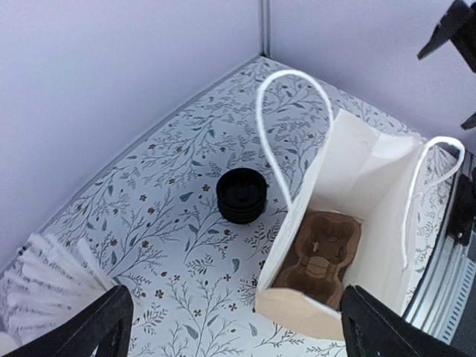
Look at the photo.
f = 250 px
Where does the bag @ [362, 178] sit, left or right, with respect to the gripper?
Right.
how far left or right do the fingers have to go to be in line with the brown cup carrier
Right 166 mm.
How far should the end effector advance along its axis to be level with the bag?
217 mm.
Along the approach direction, how far is the brown cup carrier past the fingertips?
277 mm.
